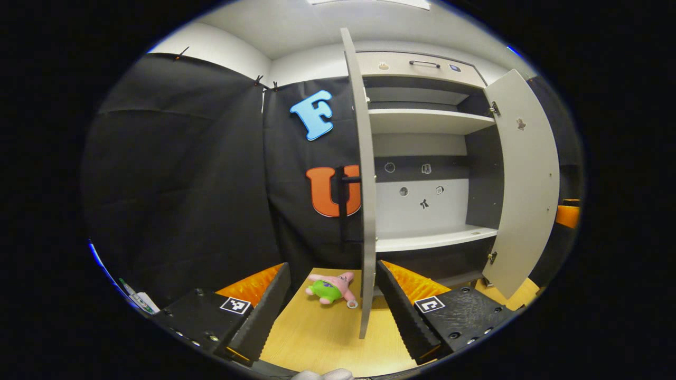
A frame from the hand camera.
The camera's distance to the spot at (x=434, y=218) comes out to 25 inches.
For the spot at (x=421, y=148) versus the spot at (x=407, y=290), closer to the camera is the spot at (x=407, y=290).
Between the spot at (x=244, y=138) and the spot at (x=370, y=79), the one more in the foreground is the spot at (x=370, y=79).
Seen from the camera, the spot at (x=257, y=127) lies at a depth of 33 inches.
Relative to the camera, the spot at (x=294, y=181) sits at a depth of 36 inches.
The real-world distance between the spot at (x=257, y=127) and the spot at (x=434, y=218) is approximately 42 inches.
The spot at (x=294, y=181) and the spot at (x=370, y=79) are 27 inches apart.
